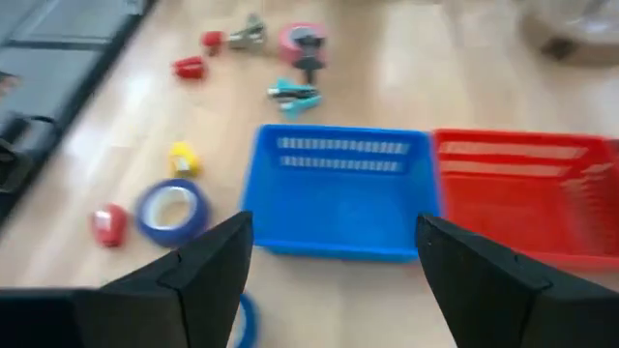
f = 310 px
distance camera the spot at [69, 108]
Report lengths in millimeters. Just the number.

383

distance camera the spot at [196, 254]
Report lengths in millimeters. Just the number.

72

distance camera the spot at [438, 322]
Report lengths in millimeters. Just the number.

245

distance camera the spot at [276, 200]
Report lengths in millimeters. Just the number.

307

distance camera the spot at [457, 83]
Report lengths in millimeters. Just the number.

387

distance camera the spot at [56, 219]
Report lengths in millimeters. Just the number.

304

